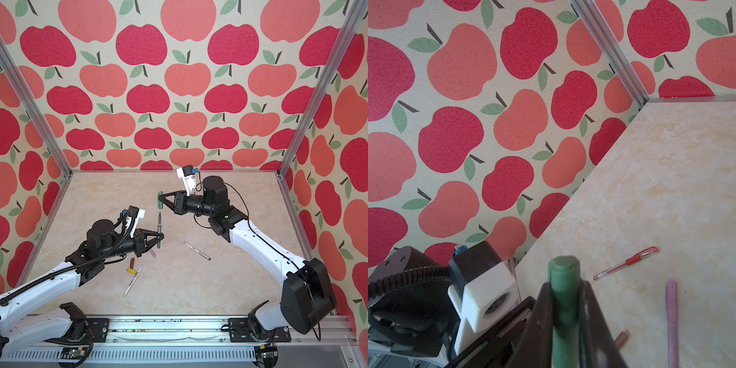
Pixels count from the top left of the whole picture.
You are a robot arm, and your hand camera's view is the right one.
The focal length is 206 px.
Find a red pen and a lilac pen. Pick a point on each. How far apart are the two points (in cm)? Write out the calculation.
Red pen: pixel (625, 263), depth: about 42.2 cm
Lilac pen: pixel (671, 321), depth: about 31.1 cm
Difference in the image plane: about 5.3 cm
Depth difference = 42.2 - 31.1 = 11.1 cm
Distance = sqrt(difference in the image plane^2 + depth difference^2) = sqrt(5.3^2 + 11.1^2) = 12.3 cm
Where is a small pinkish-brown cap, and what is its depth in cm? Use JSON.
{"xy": [622, 337], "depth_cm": 34.7}
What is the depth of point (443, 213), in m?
0.628
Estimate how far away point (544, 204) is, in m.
0.749
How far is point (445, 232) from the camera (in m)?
0.647
